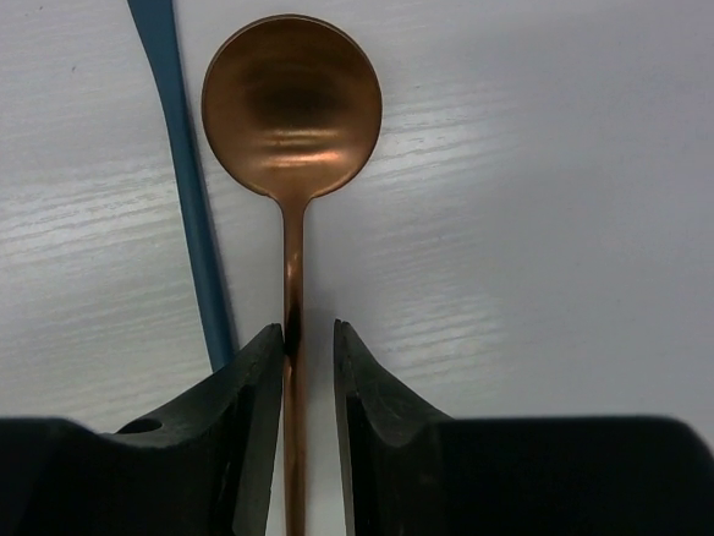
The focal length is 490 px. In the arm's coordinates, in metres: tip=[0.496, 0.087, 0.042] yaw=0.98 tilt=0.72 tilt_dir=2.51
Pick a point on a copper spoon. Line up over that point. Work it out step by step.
Copper spoon: pixel (291, 89)
Going straight down, the gripper lands at: (308, 328)
Offset right in the image ≈ -0.004 m
Offset up in the image ≈ 0.071 m
Image right, in the arm's axes = (cos(yaw), sin(yaw)) = (cos(0.98), sin(0.98)) = (0.557, 0.830)
Image up, in the arm's axes = (-sin(yaw), cos(yaw)) = (-0.830, 0.557)
Move = offset right × image right + offset up × image up = -0.004 × (0.557, 0.830) + 0.071 × (-0.830, 0.557) = (-0.061, 0.036) m
Goal = tip + move = (0.496, 0.087) + (-0.061, 0.036) = (0.435, 0.123) m
Length of the move = √((-0.061)² + 0.036²) = 0.071 m
Lined up to begin with (within 0.02 m)? 0.071 ≥ 0.02, so no
